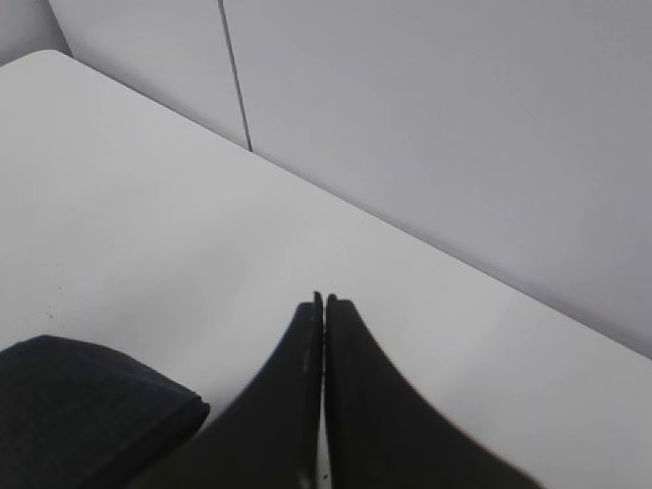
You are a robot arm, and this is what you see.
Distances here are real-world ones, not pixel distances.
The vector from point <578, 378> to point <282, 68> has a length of 0.30 m.
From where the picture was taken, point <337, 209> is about 0.43 m away.
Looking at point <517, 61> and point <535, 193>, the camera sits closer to point <517, 61>.
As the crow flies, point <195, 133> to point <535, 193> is 0.35 m.
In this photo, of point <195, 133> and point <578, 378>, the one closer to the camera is point <578, 378>.
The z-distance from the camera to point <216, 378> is 0.33 m.
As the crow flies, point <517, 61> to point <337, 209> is 0.20 m.
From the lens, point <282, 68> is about 0.40 m away.
